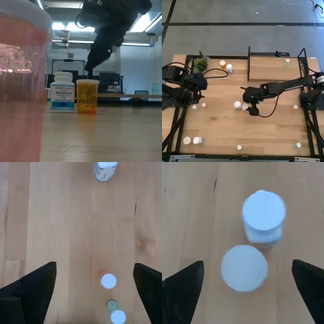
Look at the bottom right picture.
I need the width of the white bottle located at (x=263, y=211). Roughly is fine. 4 centimeters.
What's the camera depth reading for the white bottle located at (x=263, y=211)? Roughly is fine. 13 centimeters.
